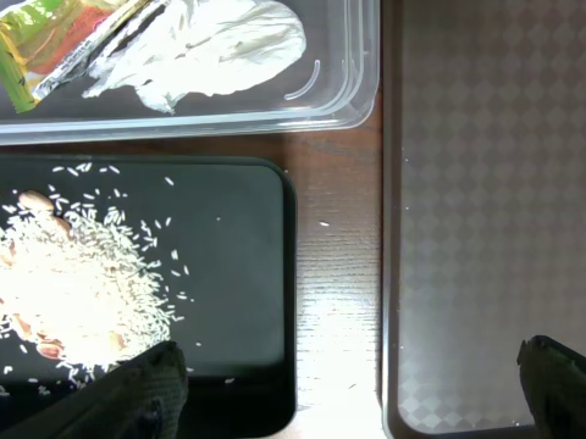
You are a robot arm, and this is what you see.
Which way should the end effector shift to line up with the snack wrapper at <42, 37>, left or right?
Left

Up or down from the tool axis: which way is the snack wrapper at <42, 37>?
Up

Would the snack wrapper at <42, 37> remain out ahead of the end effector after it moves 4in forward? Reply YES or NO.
YES

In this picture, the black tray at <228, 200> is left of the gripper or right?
Left

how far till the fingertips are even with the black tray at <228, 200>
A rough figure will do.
17cm

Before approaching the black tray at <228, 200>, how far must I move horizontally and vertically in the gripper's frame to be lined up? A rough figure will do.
Left by 8cm, down by 3cm

